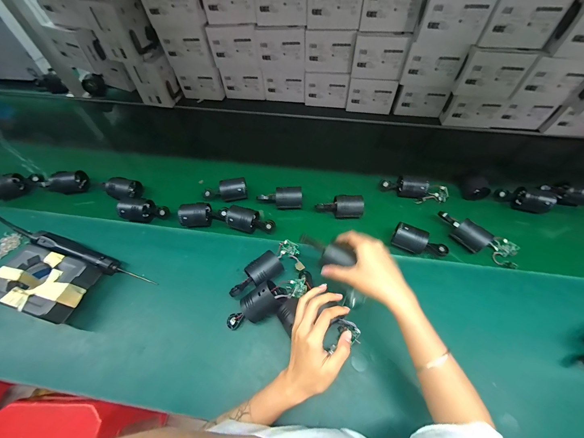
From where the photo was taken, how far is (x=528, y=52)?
634 millimetres

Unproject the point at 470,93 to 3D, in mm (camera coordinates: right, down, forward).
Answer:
(532, -375, 741)

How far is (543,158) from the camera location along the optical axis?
0.915m

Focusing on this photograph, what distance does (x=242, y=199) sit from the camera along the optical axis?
0.666m

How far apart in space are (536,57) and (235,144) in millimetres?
983

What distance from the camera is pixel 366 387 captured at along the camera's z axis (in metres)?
0.432

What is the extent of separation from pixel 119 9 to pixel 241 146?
0.543m

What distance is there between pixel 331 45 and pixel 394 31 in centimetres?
17.8

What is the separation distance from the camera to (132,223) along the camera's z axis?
0.618 metres

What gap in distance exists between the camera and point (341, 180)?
2.445 ft

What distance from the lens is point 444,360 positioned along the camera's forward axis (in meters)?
0.328

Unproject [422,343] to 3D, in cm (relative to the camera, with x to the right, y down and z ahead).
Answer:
(17.6, 16.9, 33.6)

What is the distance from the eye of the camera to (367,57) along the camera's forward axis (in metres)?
0.740

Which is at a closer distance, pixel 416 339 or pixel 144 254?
pixel 416 339

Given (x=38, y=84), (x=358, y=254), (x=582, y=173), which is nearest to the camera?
(x=358, y=254)

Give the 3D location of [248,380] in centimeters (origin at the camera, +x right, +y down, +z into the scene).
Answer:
(-8.0, 29.7, 45.5)

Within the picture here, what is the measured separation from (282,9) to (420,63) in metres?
0.431

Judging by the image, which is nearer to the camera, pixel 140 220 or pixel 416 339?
pixel 416 339

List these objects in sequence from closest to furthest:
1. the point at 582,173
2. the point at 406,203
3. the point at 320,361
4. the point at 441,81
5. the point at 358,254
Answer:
1. the point at 320,361
2. the point at 358,254
3. the point at 406,203
4. the point at 441,81
5. the point at 582,173

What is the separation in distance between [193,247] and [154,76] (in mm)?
643

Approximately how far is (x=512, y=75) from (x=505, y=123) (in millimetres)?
204

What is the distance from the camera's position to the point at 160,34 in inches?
30.40

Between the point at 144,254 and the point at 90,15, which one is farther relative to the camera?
the point at 90,15
